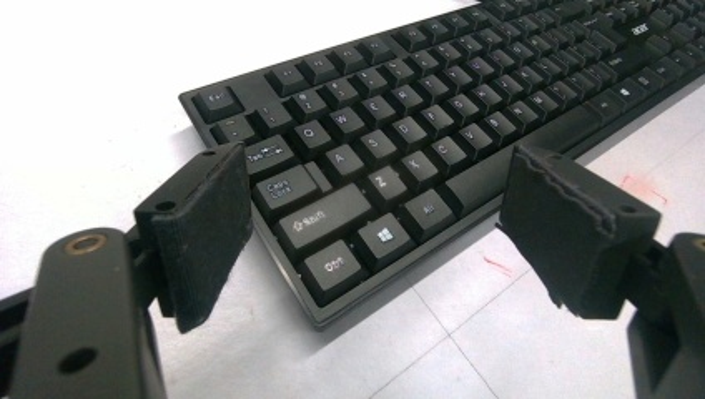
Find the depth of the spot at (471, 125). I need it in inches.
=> 7.2 in
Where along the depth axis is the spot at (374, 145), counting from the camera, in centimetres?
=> 16.7 cm
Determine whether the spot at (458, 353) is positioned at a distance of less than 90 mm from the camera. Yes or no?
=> No
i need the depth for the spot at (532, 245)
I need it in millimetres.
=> 95 mm
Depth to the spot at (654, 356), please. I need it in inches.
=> 2.6 in
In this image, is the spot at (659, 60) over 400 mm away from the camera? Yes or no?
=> No
